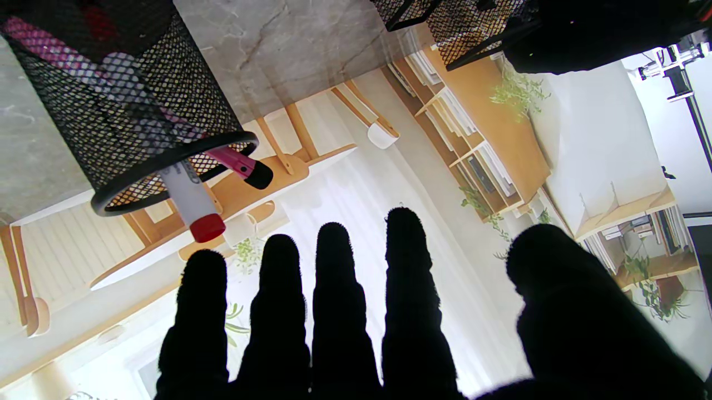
Relative to the camera, point (33, 29) sits at a depth of 13.4 centimetres.
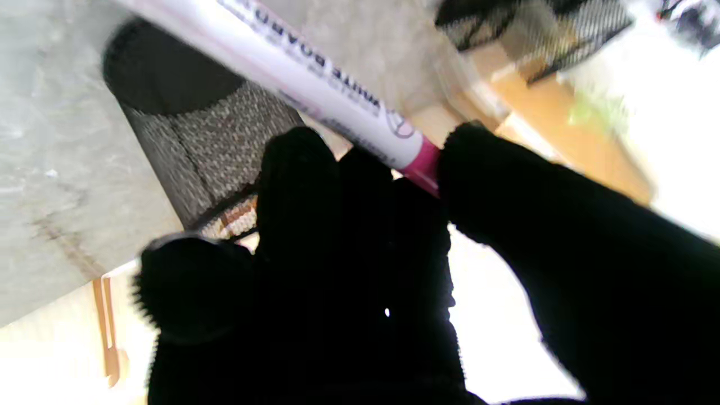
Relative to the camera, point (121, 158) sits at a depth of 21.6 centimetres.
